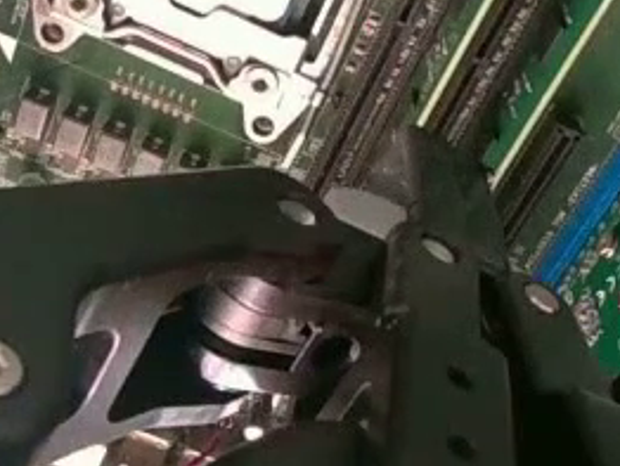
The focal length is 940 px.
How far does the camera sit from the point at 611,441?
0.096m

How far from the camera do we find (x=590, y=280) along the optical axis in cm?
22.7

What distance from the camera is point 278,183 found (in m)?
0.128

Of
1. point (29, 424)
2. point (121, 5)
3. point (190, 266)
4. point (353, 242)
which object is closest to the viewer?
point (29, 424)

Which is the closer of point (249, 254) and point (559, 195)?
point (249, 254)

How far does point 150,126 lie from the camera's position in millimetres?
244

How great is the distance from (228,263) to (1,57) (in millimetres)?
154

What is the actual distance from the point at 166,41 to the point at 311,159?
47mm

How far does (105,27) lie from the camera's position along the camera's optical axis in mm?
227

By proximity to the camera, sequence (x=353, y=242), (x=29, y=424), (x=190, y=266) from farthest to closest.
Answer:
1. (x=353, y=242)
2. (x=190, y=266)
3. (x=29, y=424)

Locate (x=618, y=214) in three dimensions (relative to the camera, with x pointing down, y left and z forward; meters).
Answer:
(-0.005, -0.076, 0.226)

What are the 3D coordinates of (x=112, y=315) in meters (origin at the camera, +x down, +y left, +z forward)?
(0.008, 0.020, 0.096)

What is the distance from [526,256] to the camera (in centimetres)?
25.4

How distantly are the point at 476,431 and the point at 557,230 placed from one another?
6.73 inches

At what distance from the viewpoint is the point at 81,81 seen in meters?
0.240

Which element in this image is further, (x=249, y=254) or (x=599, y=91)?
(x=599, y=91)

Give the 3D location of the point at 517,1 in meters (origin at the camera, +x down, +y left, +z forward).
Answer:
(-0.054, -0.048, 0.215)

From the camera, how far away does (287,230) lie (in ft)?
0.396

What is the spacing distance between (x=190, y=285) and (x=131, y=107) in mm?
146

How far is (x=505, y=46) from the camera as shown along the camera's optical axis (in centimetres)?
22.0

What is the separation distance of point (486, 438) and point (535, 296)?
0.055 meters

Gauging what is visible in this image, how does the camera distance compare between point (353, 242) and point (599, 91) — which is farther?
point (599, 91)

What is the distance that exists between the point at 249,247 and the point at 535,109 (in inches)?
4.19
